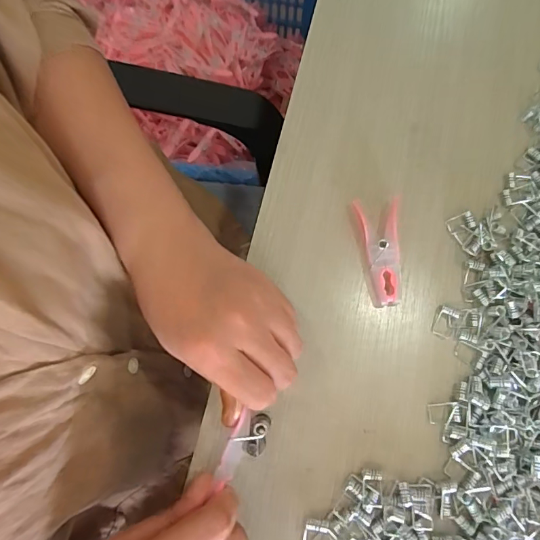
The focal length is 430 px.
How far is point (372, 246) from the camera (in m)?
0.31
